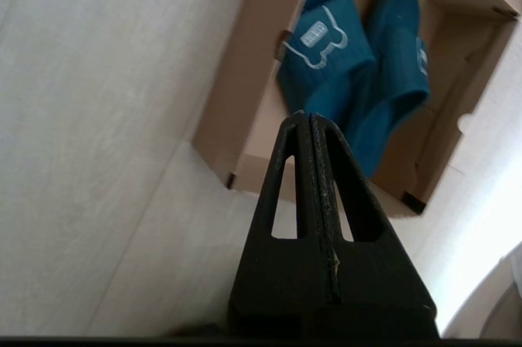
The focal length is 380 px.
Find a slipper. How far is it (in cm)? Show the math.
Location: (393, 92)
Opposite edges: (356, 75), (429, 88)
Span in the image = sqrt((429 - 356)**2 + (88 - 75)**2) = 74 px
Actual span ~ 9.4 cm
Distance from the camera = focal length * actual span / span in the image = 380 * 9.4 / 74 = 48.3 cm
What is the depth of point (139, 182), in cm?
42.7
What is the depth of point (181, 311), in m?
0.536
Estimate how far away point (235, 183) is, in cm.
36.6
